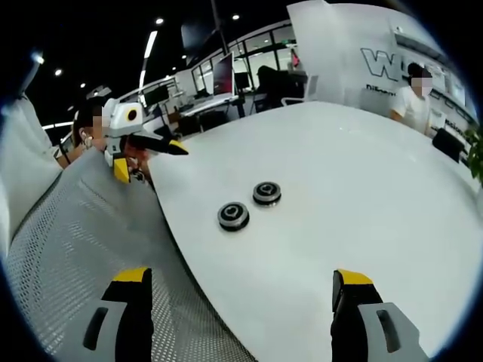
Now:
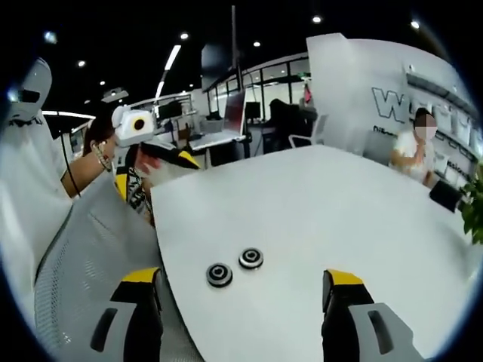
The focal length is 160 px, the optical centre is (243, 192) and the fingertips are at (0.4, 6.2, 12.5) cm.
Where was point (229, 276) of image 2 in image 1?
[245, 214]
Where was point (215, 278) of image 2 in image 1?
[228, 219]
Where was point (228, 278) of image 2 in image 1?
[243, 217]
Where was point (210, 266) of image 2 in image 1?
[221, 207]
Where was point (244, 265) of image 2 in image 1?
[259, 201]
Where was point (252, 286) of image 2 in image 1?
[270, 227]
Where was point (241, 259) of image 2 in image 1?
[256, 194]
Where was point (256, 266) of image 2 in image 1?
[273, 200]
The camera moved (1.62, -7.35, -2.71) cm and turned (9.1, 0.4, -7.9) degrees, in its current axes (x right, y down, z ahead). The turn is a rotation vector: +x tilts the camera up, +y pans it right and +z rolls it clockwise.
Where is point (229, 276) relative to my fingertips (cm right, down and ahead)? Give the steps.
Match in image 1: (245, 214)
Lens distortion: too large to triangulate
Estimated depth ≈ 23.0 cm
Right of the camera ≈ -2.2 cm
Down from the camera ≈ 13.3 cm
Offset = (right, down, depth) - fingertips = (-2.2, 13.3, 23.0) - (0.4, 6.2, 12.5) = (-2.6, 7.1, 10.5) cm
If I closed now, would that point be between the fingertips? no
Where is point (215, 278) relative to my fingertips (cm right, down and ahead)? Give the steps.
Match in image 1: (228, 219)
Lens distortion: too large to triangulate
Estimated depth ≈ 22.6 cm
Right of the camera ≈ -4.4 cm
Down from the camera ≈ 13.7 cm
Offset = (right, down, depth) - fingertips = (-4.4, 13.7, 22.6) - (0.4, 6.2, 12.5) = (-4.8, 7.5, 10.1) cm
If I closed now, would that point be between the fingertips? no
